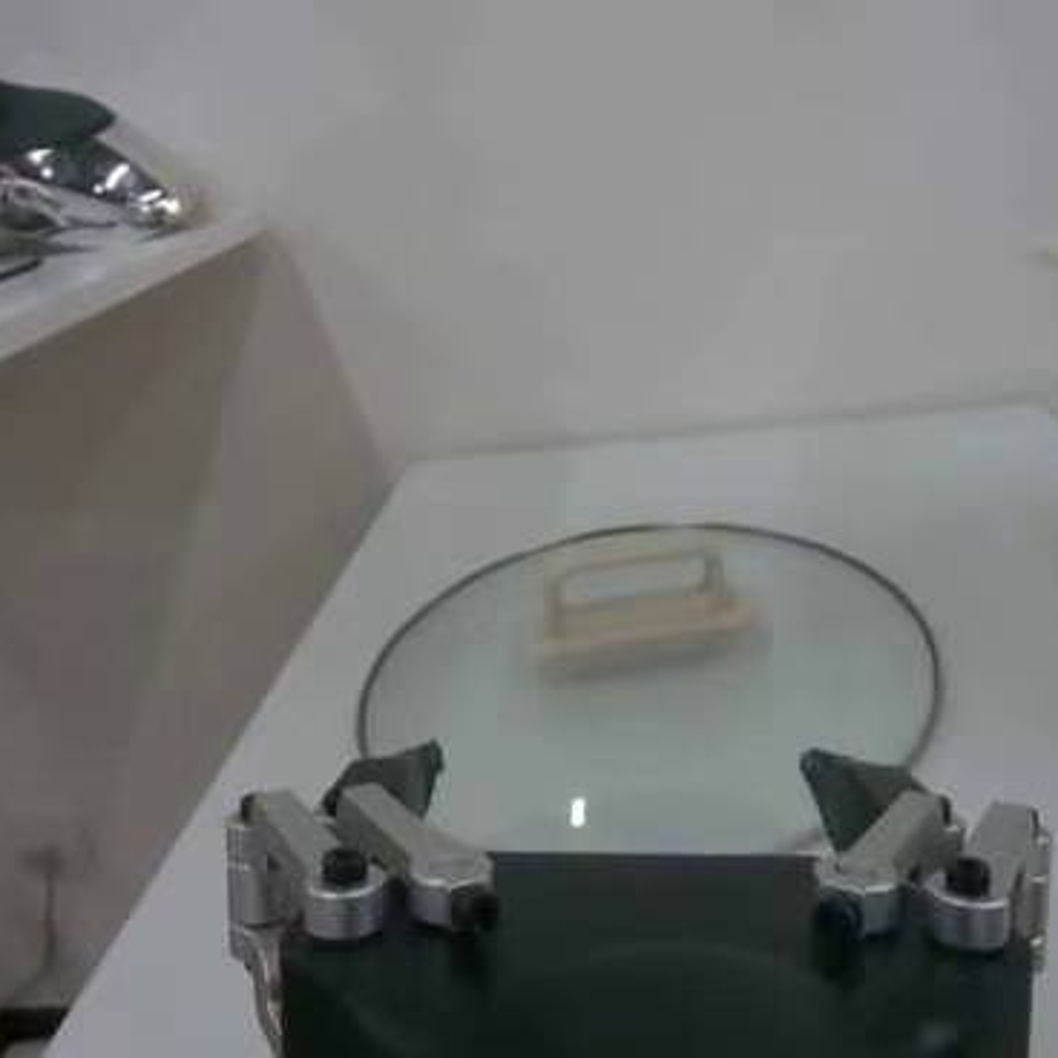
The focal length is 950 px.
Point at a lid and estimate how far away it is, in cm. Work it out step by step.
Location: (631, 671)
Opposite edges: (366, 690), (938, 690)
Size in the image = 938 - 366 = 572 px
True size ≈ 27.7 cm
Distance from the camera = focal length * true size / size in the image = 950 * 27.7 / 572 = 46.0 cm
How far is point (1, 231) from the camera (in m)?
0.62
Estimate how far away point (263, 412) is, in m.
0.75
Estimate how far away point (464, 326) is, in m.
0.71
